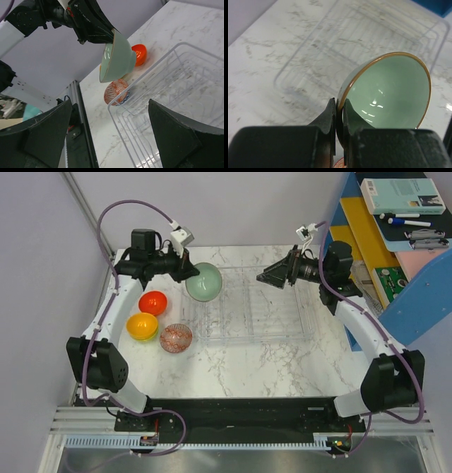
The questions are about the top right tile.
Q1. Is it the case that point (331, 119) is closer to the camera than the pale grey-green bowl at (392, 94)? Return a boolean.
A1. True

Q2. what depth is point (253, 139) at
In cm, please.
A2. It's 3.3 centimetres away.

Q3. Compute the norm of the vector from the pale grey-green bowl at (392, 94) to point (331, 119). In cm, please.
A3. Best guess: 10.8 centimetres.

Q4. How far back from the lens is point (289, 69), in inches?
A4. It's about 16.3 inches away.

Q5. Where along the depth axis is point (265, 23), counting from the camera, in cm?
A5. It's about 44.6 centimetres away.

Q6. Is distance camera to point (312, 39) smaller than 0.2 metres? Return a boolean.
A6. False

